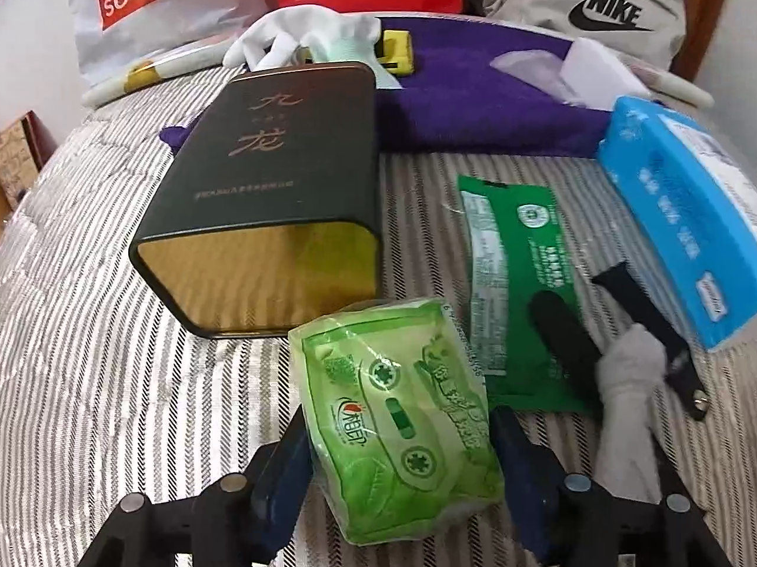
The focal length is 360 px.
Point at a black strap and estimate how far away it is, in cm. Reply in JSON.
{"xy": [660, 326], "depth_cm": 14.8}
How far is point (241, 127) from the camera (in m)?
0.108
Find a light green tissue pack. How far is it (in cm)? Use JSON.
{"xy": [400, 416], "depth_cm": 10.1}
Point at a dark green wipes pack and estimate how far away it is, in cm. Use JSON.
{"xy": [510, 289], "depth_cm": 14.6}
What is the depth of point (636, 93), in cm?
19.2
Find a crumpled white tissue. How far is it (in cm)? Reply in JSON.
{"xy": [628, 389], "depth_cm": 11.3}
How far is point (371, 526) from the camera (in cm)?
9.2
